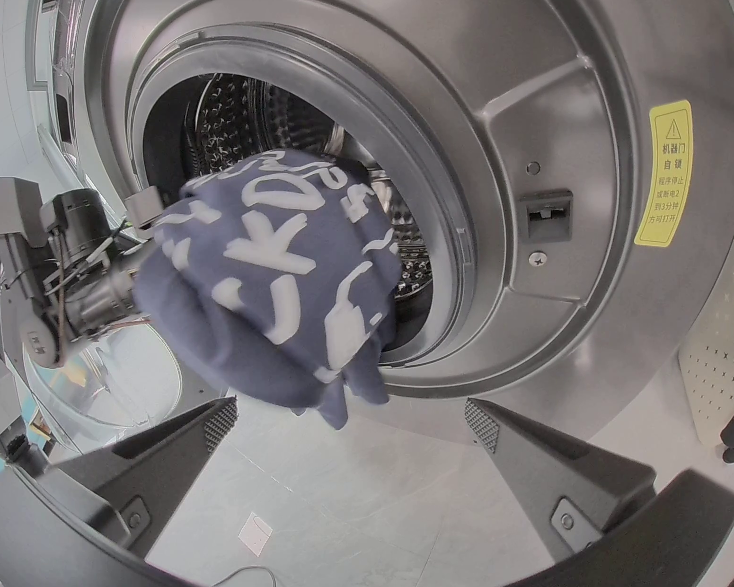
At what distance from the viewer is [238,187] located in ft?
0.343

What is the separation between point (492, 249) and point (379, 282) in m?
0.060

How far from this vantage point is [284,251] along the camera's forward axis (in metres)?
0.103

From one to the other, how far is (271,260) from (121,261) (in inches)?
5.95

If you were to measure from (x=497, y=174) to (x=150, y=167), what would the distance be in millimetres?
265

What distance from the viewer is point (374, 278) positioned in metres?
0.131

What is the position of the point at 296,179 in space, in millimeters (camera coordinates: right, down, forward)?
(-36, -59, 116)

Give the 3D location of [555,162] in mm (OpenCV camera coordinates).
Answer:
(67, -44, 67)

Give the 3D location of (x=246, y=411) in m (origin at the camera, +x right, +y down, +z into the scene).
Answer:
(-0.375, 0.385, 0.690)

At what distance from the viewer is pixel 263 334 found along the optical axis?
0.325ft

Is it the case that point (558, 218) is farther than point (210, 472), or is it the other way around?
point (210, 472)

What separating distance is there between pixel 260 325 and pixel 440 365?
0.545 ft

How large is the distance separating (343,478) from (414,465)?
0.155 metres

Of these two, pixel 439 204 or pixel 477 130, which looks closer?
pixel 477 130

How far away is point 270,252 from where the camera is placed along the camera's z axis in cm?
10.1

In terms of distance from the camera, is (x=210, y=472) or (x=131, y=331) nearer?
(x=131, y=331)

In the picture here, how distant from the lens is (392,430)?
1.627 ft

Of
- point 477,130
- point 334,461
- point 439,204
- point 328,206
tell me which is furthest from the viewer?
point 334,461

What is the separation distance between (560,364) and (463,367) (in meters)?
0.077

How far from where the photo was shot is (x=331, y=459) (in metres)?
0.497

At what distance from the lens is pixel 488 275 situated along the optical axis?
0.119m

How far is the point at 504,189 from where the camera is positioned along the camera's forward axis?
8.5 cm

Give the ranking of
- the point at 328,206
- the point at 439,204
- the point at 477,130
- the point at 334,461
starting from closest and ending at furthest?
the point at 477,130, the point at 439,204, the point at 328,206, the point at 334,461
